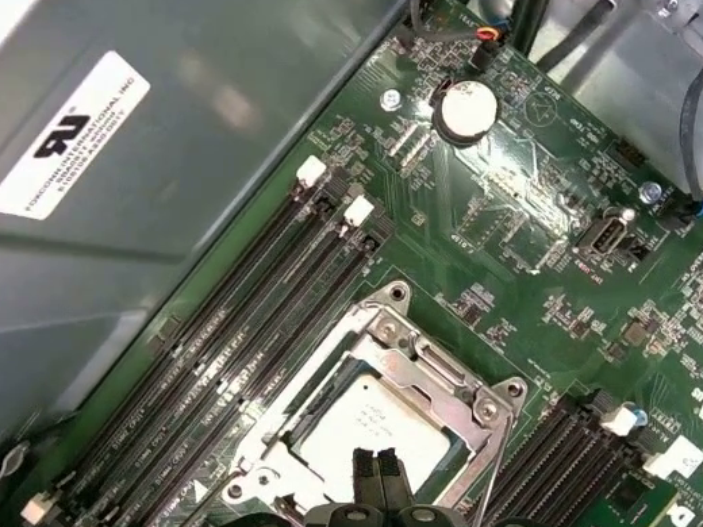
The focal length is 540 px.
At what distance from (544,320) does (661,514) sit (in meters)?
0.072

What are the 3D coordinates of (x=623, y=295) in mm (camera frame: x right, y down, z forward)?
(102, 12, 199)

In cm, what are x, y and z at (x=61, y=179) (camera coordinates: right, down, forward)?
(-4.8, -1.4, 9.0)

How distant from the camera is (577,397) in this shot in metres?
0.190

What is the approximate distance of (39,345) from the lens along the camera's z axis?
0.448 feet

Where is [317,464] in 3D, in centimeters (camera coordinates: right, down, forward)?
(-1.2, 7.2, 18.8)

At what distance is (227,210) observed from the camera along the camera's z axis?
7.50 inches

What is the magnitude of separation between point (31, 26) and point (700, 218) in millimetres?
217

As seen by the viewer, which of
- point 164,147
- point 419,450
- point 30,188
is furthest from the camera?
point 419,450

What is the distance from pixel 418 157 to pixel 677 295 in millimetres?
110

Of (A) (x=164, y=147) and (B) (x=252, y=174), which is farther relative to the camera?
(B) (x=252, y=174)

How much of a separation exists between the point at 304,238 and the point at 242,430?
74 mm

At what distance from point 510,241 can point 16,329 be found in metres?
0.158

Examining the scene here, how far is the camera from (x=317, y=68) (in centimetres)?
16.8

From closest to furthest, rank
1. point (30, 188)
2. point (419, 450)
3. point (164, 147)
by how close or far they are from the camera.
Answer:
point (30, 188), point (164, 147), point (419, 450)

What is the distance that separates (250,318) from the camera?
194 millimetres

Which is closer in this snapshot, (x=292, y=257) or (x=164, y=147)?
(x=164, y=147)

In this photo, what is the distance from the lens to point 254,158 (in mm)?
179

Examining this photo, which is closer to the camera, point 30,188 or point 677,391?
point 30,188

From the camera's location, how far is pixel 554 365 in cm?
19.8

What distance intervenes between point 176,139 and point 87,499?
0.470 feet

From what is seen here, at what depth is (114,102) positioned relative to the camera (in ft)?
0.288

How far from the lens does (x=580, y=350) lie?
0.198m
